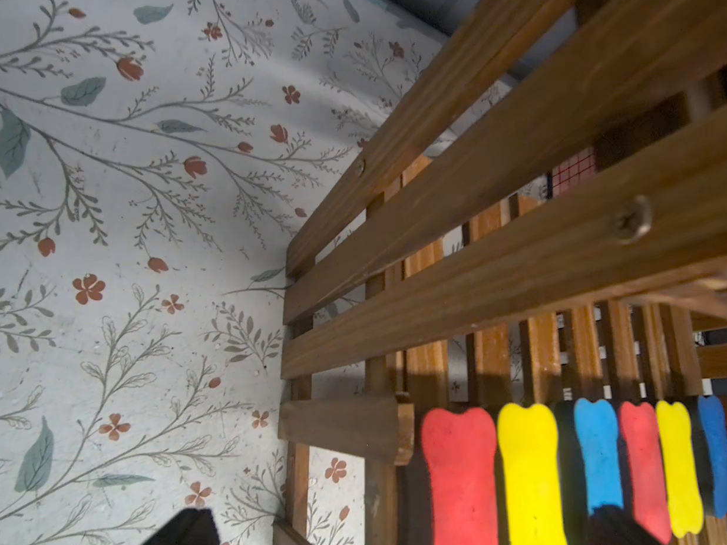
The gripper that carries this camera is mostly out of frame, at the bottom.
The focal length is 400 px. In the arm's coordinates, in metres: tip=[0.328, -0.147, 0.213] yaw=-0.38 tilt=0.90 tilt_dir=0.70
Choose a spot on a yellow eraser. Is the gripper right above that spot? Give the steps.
Yellow eraser: pixel (526, 426)
Spot straight below the gripper: (239, 465)
Error right in the picture ≈ 0.087 m
Error up in the picture ≈ 0.022 m
Picture right, in the arm's axes = (cos(yaw), sin(yaw)) = (cos(-0.38), sin(-0.38)) = (0.929, -0.371)
Picture up, in the arm's axes = (-sin(yaw), cos(yaw)) = (0.371, 0.929)
Move = error right · picture right + error up · picture up = 0.087 · (0.929, -0.371) + 0.022 · (0.371, 0.929) = (0.089, -0.012) m
Goal = tip + move = (0.328, -0.147) + (0.089, -0.012) = (0.417, -0.159) m
Distance to move = √(0.089² + (-0.012)²) = 0.090 m
Lined up (within 0.02 m)? 0.090 ≥ 0.02, so no
